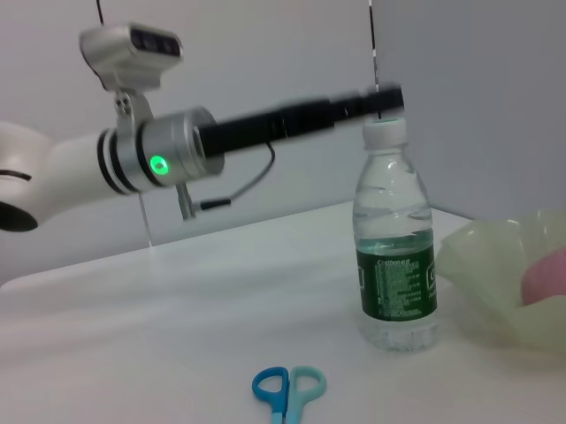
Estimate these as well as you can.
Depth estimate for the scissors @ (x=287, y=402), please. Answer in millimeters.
373 millimeters
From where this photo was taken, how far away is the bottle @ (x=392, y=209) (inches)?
15 inches
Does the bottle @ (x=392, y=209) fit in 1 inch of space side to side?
nope
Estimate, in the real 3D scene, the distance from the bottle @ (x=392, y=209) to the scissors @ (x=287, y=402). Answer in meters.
0.16 meters
